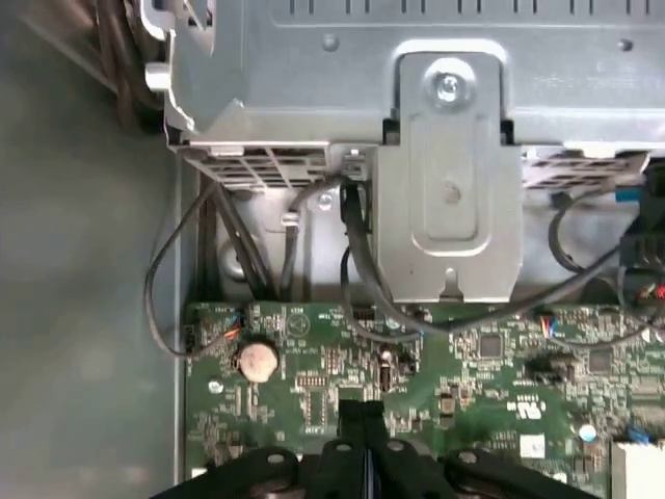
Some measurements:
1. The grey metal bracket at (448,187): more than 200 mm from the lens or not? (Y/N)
N
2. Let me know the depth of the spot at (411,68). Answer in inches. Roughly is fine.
5 in, roughly.
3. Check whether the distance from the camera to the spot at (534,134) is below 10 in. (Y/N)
Y
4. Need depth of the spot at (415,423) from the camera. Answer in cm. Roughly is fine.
22 cm.
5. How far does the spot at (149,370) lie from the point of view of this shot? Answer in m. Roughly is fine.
Its depth is about 0.18 m.
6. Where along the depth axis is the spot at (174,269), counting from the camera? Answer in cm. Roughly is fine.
Roughly 21 cm from the viewpoint.
